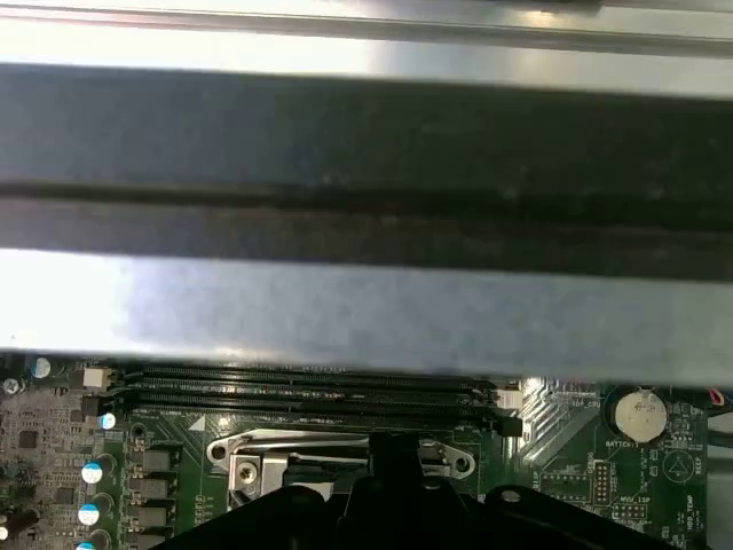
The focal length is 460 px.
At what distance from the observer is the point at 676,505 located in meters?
0.174

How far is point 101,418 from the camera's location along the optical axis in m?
0.167

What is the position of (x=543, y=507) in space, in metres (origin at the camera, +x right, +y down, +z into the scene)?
(0.041, 0.052, 0.104)

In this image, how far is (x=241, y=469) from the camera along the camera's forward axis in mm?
168

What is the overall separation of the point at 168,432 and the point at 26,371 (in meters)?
0.061

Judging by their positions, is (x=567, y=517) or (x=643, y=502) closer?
(x=567, y=517)

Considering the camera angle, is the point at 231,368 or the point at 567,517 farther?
the point at 231,368

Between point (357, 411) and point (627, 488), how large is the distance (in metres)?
0.109

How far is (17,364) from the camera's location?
0.577ft

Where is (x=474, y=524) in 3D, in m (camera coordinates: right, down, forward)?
(0.024, 0.054, 0.099)

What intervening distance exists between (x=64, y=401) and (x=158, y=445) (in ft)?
0.134

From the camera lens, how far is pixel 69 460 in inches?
6.84

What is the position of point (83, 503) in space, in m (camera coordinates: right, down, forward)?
(-0.108, 0.086, 0.173)

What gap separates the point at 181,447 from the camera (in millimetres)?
174

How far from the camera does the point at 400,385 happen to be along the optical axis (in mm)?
171

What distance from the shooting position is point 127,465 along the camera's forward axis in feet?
0.570

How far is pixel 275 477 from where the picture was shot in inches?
6.58

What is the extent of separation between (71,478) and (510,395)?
0.169 meters

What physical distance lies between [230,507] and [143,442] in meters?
0.042

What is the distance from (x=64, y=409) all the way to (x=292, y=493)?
0.120 m
